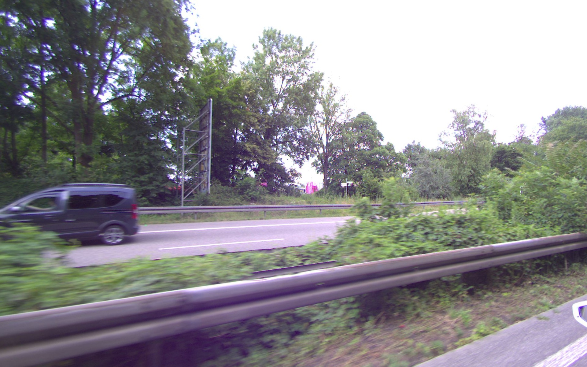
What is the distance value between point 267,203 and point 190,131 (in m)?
7.43

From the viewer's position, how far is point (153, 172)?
17.4 metres

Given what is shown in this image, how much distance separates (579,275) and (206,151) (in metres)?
16.3

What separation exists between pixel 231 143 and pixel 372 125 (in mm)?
26791

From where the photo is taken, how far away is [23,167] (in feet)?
89.5

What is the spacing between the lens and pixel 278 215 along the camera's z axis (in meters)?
18.0

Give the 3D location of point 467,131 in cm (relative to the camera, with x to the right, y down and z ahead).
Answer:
(2192, -667, 3835)

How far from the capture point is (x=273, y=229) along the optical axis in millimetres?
12473

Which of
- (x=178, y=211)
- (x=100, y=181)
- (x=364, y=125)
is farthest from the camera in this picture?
(x=364, y=125)

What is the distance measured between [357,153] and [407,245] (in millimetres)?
40604

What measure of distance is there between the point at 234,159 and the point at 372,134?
85.3ft

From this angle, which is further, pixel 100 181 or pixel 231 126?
pixel 231 126

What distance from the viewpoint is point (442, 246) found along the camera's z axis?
413 cm

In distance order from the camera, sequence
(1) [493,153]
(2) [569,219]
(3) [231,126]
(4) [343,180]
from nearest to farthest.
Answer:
(2) [569,219], (3) [231,126], (4) [343,180], (1) [493,153]

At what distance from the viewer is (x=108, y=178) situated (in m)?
15.9

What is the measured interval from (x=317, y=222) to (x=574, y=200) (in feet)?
33.6

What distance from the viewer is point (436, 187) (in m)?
32.8

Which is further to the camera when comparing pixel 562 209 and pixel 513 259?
pixel 562 209

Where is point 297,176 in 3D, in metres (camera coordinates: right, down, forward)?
(0.13, -0.93, 30.73)

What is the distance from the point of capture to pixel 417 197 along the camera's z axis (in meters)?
28.6

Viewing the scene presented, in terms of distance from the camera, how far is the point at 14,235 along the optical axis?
268 centimetres

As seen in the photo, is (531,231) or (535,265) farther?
(535,265)

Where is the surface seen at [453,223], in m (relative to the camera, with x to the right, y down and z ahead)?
(2.35, 0.54, 4.47)
